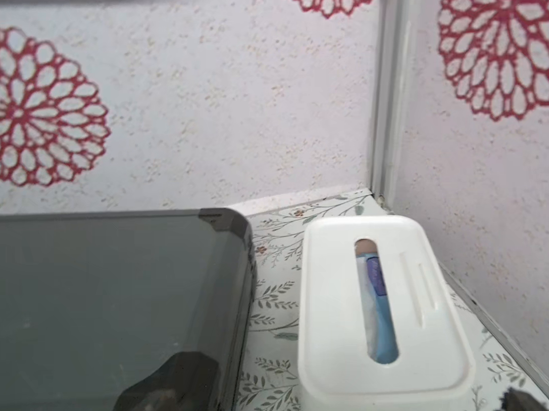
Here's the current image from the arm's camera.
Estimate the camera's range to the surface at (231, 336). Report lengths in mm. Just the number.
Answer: 281
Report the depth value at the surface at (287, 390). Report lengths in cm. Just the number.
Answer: 30.7
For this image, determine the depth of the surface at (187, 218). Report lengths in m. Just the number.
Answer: 0.363
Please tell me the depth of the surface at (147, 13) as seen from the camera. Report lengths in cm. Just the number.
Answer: 43.0
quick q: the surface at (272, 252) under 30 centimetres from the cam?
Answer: No
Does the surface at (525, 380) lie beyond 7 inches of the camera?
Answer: Yes
